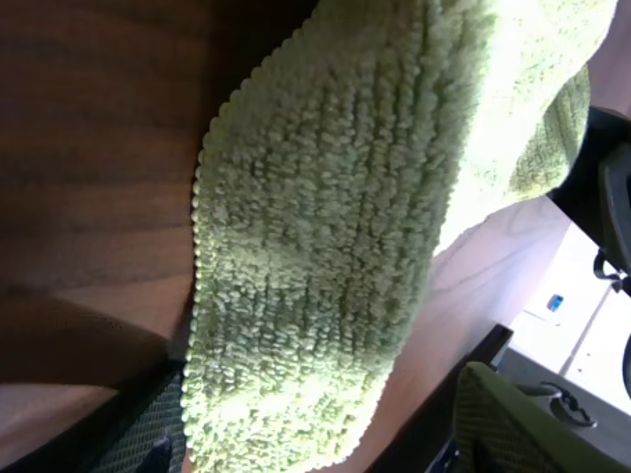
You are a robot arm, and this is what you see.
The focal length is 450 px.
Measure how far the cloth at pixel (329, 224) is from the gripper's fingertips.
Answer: About 40 mm.
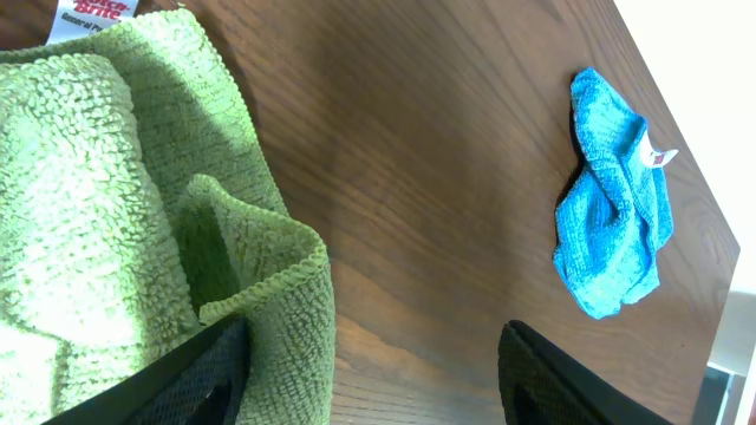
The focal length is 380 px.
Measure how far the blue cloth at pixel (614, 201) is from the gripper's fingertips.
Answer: About 265 mm.
